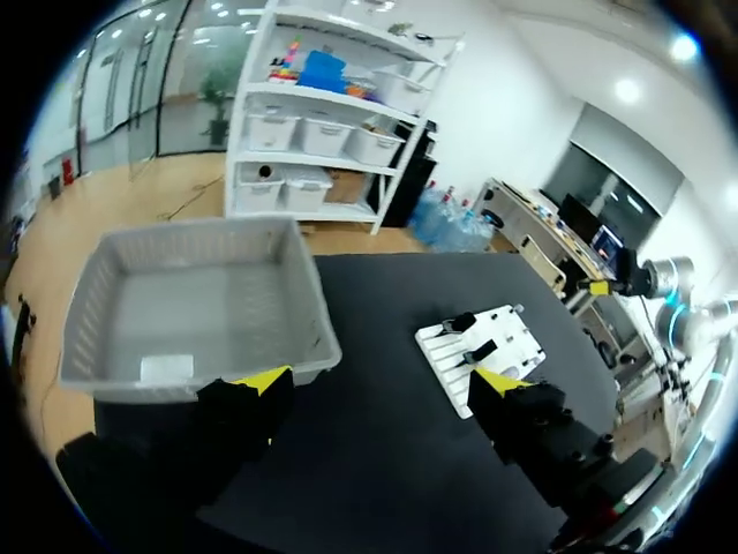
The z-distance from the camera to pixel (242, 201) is 1.32 m.
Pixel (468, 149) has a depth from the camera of 2.13 m.
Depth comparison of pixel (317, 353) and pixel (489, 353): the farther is pixel (489, 353).
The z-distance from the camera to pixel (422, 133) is 1.68 m.
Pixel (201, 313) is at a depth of 0.26 m.
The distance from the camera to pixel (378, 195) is 1.89 m.
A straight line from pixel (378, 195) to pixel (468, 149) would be 1.17 m long.
